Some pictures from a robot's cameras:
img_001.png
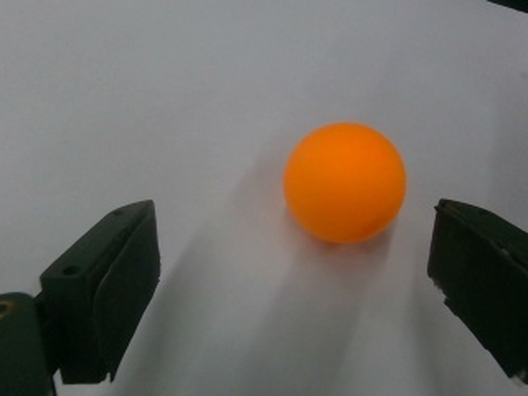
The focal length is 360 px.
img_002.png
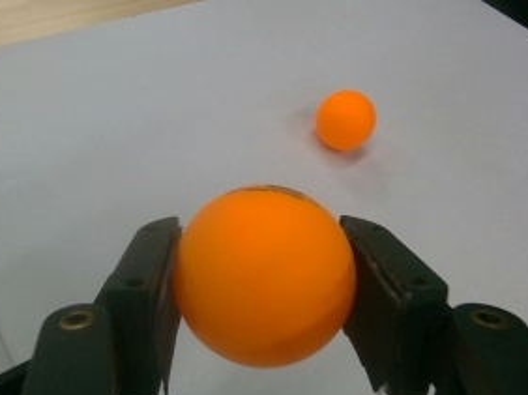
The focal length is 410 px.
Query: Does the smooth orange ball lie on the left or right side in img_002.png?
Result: Right
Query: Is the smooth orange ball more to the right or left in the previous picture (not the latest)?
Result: Right
